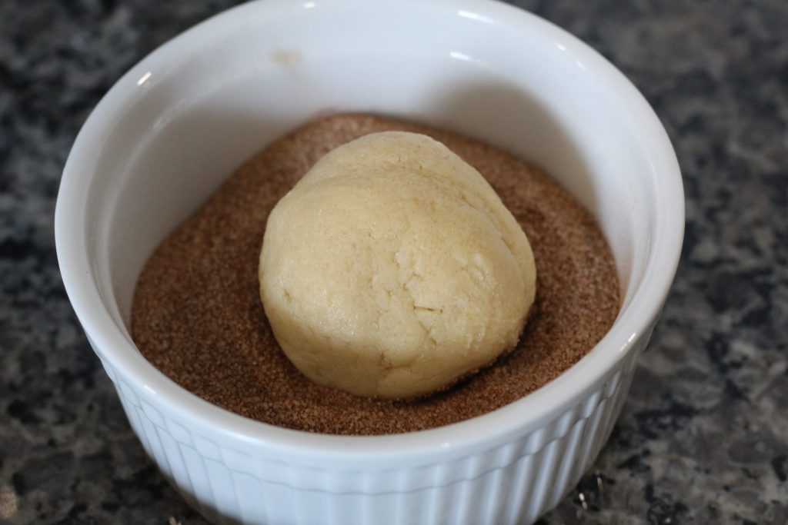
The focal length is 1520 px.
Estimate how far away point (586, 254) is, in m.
0.23
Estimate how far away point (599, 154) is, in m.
0.23
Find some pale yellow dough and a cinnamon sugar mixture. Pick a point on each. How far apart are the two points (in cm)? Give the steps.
Pale yellow dough: pixel (394, 268), depth ≈ 20.6 cm
Cinnamon sugar mixture: pixel (246, 350), depth ≈ 21.6 cm
Gap across the image ≈ 2.4 cm
Depth gap = 21.6 - 20.6 = 1.0 cm
Straight-line distance = √(gap across the image² + depth gap²) = √(2.4² + 1.0²) = 2.6 cm
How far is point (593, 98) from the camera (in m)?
0.23
